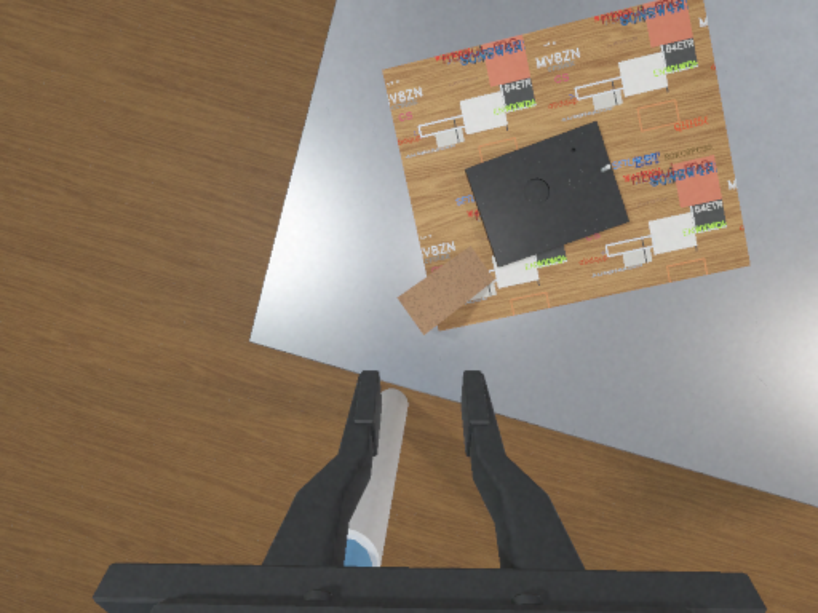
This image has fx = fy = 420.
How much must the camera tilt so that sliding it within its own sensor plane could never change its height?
~4 degrees.
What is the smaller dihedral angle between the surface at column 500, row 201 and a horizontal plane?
~0 degrees.
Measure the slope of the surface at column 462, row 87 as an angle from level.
~0 degrees.
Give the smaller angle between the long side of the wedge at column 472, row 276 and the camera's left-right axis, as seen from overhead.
~36 degrees.
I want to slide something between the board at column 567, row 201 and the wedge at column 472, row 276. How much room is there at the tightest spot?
~1.1 centimetres.
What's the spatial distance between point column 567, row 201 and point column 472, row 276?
~14.0 centimetres.
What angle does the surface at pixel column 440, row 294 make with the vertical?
~62 degrees.
